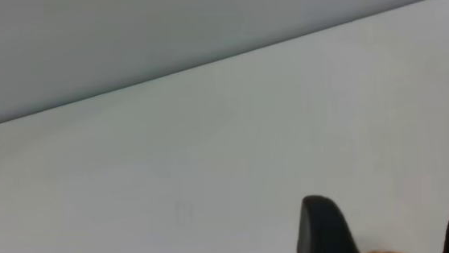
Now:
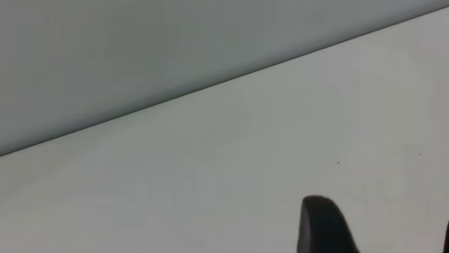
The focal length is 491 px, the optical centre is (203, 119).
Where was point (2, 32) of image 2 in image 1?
[9, 3]
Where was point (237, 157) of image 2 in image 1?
[226, 132]
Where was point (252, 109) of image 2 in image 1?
[241, 88]
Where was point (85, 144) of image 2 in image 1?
[82, 116]
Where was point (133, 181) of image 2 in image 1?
[128, 151]
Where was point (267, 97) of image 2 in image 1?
[256, 78]
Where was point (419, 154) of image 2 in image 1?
[394, 133]
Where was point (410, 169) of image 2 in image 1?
[385, 147]
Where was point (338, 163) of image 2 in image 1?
[319, 139]
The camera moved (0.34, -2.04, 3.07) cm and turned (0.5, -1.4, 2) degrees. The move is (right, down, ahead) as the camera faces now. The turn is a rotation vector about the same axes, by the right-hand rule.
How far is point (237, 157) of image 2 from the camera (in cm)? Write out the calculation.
In image 1: (226, 132)
Lens distortion: small
Without the rotation = (226, 132) rotated by (-0.5, 1.4, -2) degrees = (239, 135)
Parallax in y = 135 - 157 = -22 px
Pixels from centre = 135 - 119 = 16 px
Depth = (focal length · move down - pixels from centre · move ahead) / parallax = (491 · (-2.04) - 16 · 3.07) / (-22) = (-1001.64 - 49.12) / (-22) = -1050.76 / (-22) = 47.8 cm
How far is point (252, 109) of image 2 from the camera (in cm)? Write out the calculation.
In image 1: (241, 88)
Lens distortion: small
Without the rotation = (241, 88) rotated by (-0.5, 1.4, -2) degrees = (252, 91)
Parallax in y = 91 - 109 = -18 px
Pixels from centre = 91 - 119 = -28 px
Depth = (focal length · move down - pixels from centre · move ahead) / parallax = (491 · (-2.04) - (-28) · 3.07) / (-18) = (-1001.64 - (-85.96)) / (-18) = -915.68 / (-18) = 50.9 cm
